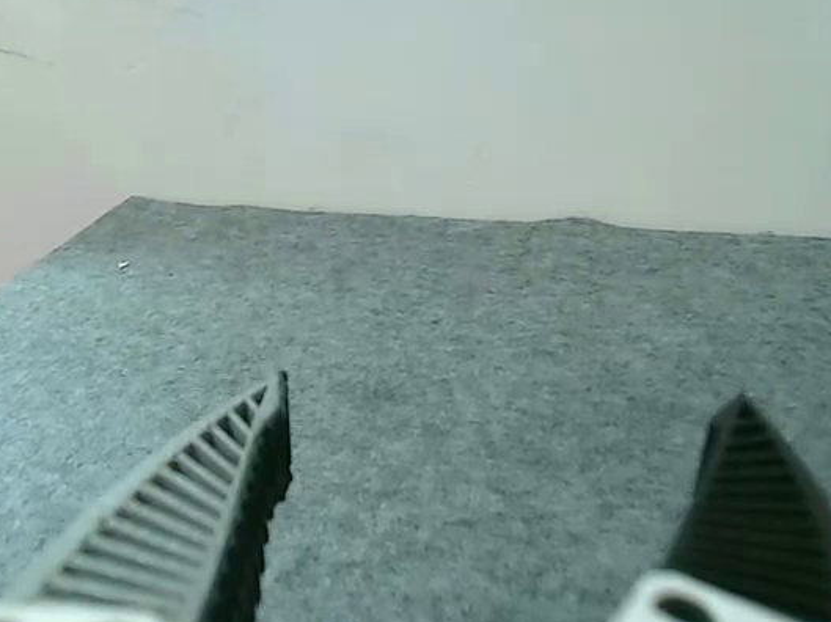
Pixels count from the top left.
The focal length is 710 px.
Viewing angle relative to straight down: 57 degrees
